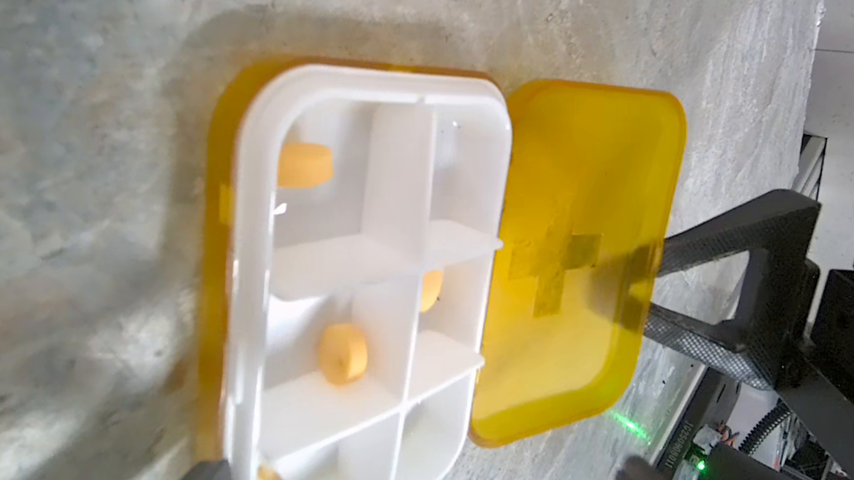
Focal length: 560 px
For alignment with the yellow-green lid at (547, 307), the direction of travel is right.
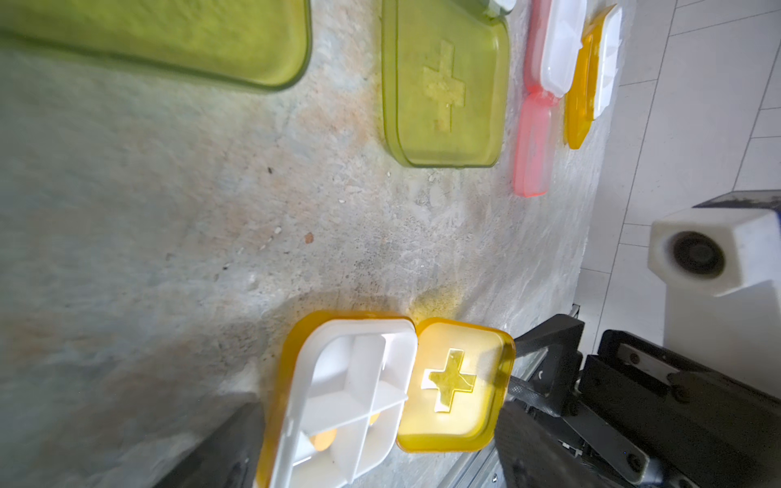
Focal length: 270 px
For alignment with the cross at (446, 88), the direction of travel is right.
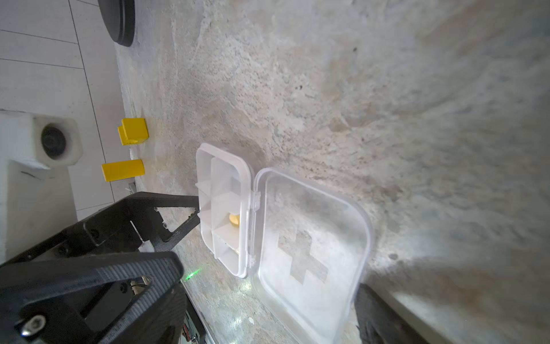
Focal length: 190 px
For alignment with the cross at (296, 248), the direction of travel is right.
